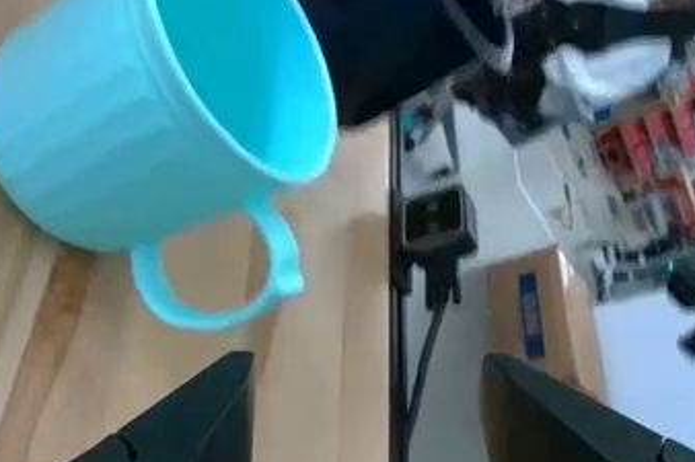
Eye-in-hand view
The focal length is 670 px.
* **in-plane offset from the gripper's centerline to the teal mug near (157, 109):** Left 0.05m; up 0.04m.
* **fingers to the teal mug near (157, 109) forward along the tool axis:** 0.08m.
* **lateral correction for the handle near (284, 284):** Left.
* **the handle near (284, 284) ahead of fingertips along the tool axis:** 0.09m.
